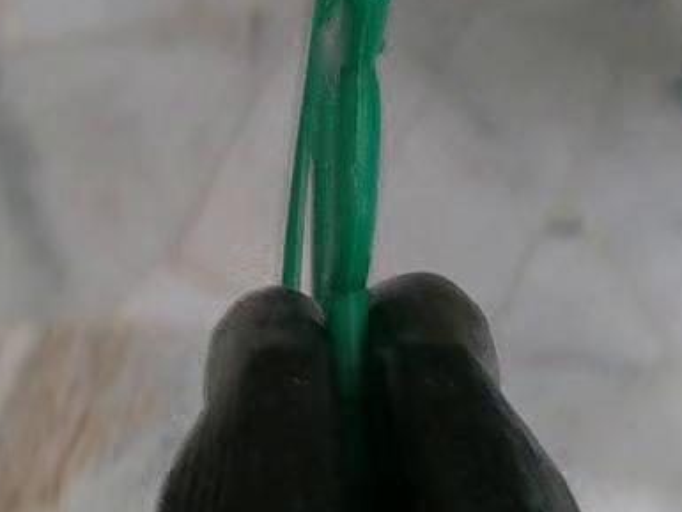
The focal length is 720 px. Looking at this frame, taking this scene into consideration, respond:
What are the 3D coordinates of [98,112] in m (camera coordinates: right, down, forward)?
(-0.269, -0.159, 0.782)

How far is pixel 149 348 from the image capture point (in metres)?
0.716

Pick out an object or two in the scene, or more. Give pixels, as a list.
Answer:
- green wire hanger (341, 116)

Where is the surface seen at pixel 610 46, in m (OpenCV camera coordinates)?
(0.285, -0.222, 0.789)

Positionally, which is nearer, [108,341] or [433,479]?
[433,479]

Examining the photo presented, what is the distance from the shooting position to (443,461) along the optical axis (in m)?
0.063

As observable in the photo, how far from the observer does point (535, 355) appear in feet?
2.195

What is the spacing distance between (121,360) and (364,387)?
0.691 meters

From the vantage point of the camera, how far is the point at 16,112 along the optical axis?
2.590 feet

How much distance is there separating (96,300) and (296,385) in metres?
0.717

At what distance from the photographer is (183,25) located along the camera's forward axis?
0.790 metres

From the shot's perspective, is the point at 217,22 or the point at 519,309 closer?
the point at 519,309

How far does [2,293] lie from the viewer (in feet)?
2.479

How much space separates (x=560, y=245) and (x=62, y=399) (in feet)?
1.699

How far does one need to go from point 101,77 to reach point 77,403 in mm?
358

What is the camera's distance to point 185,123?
30.35 inches

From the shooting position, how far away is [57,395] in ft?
2.360

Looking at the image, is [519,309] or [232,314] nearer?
[232,314]
